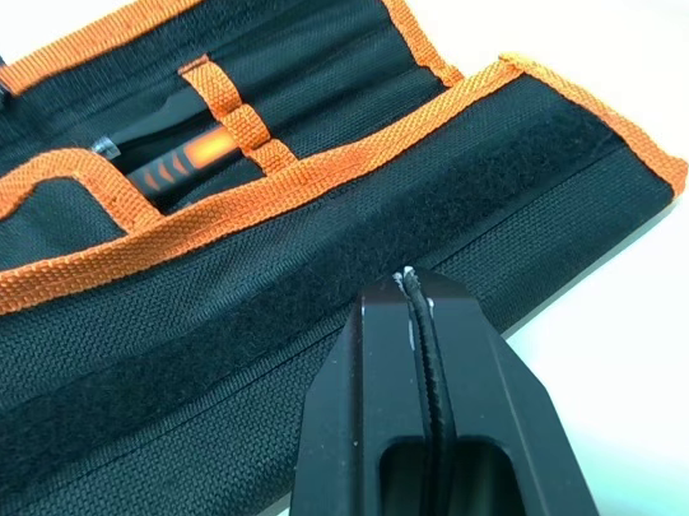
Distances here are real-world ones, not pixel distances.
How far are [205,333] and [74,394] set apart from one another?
0.03m

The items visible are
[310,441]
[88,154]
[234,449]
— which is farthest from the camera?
[88,154]

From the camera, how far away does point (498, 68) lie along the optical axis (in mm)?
134

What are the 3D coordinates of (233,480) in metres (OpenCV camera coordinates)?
(-0.020, 0.041, 0.091)

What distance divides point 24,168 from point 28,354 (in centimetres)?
5.3

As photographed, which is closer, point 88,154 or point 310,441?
point 310,441

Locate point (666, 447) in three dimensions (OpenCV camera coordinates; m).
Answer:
(0.064, 0.038, 0.097)

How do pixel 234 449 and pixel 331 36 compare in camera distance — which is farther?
pixel 331 36

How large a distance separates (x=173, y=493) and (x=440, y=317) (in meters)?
0.06

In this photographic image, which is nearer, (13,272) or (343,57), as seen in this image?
(13,272)

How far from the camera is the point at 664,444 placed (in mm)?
97

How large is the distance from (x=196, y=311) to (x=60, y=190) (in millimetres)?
50

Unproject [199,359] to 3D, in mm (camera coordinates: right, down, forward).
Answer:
(-29, 21, 102)

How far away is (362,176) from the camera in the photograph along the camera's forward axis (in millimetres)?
119

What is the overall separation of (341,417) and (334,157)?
0.07 meters

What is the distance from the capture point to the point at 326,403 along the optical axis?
65 millimetres

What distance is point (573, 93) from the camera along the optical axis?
0.410 ft

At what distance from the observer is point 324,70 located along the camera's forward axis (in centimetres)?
14.0

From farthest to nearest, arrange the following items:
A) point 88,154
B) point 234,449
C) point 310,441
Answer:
point 88,154
point 234,449
point 310,441

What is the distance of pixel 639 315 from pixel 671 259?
17 mm

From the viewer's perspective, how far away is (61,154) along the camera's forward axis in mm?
129

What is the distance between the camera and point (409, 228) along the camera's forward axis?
11.5 cm

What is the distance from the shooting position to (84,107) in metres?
0.14
